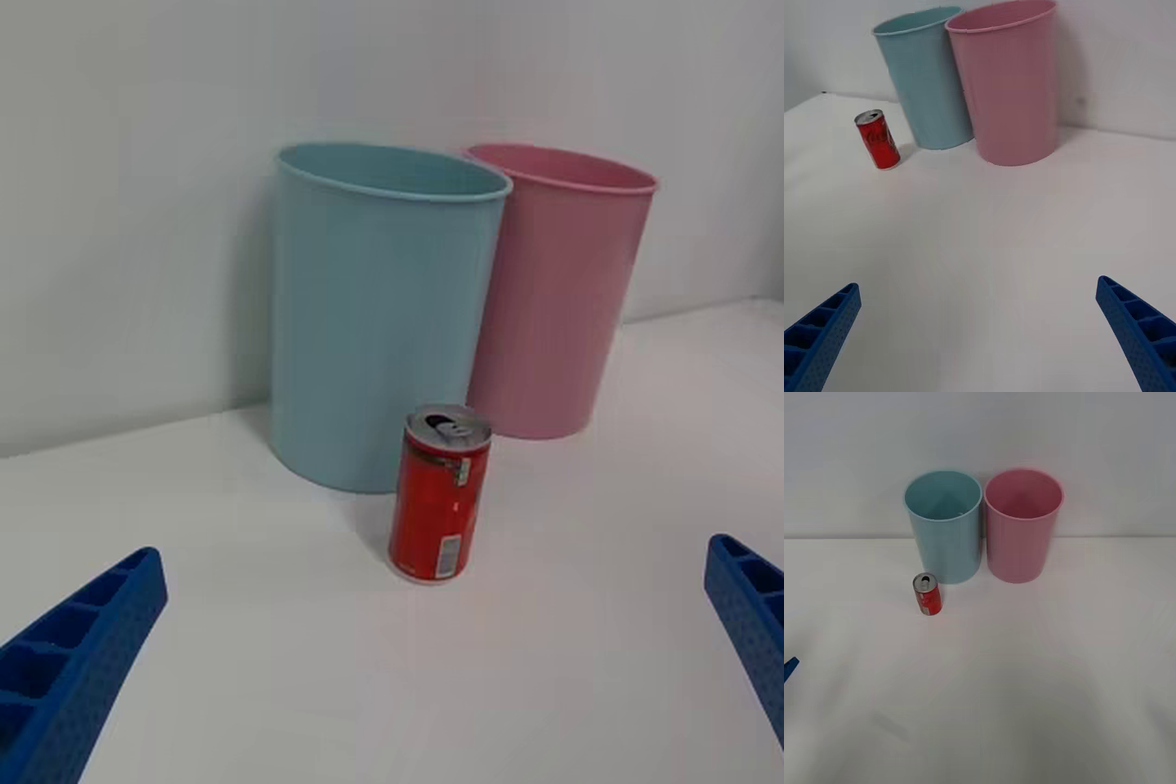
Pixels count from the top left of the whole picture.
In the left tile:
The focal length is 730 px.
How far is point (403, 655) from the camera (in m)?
0.379
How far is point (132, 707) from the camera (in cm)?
32.6
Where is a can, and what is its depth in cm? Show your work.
Position in the image: (440, 490)
Edges: (427, 582), (451, 407)
Size in pixels = √((451 − 427)² + (582 − 407)²) = 177 px
Actual size ≈ 10.5 cm
Depth = focal length × actual size ÷ size in pixels = 730 × 10.5 ÷ 177 = 43.3 cm
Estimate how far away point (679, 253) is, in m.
0.903
